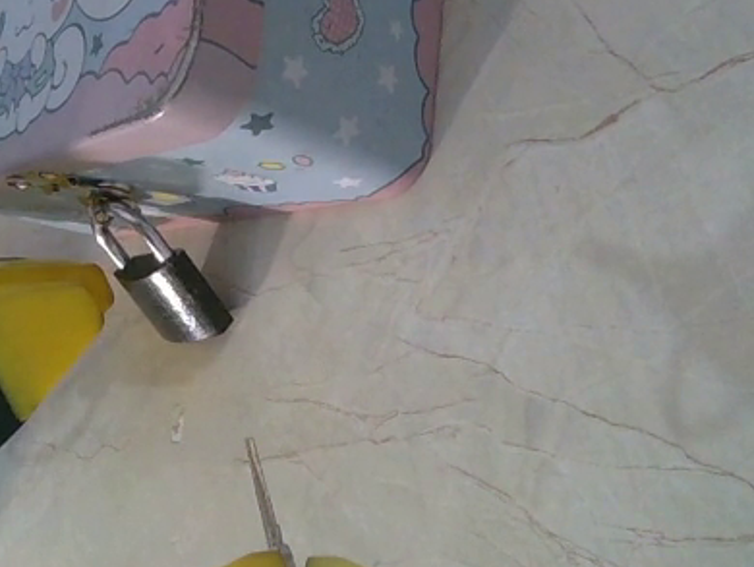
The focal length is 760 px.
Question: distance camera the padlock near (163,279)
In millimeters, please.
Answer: 224mm

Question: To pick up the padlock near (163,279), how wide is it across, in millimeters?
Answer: 20mm

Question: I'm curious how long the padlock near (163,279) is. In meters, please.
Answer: 0.051m

